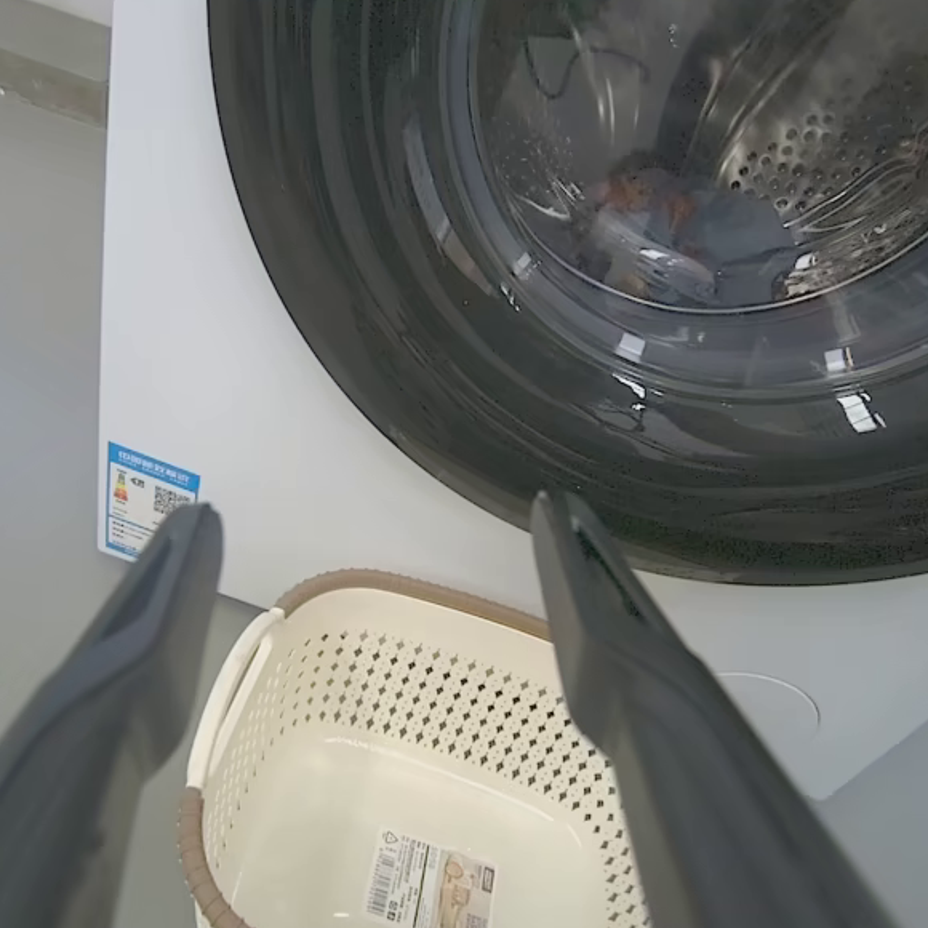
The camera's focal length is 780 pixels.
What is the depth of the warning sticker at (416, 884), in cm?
48.0
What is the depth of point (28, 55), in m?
1.108
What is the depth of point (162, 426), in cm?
49.3
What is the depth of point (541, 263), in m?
0.391
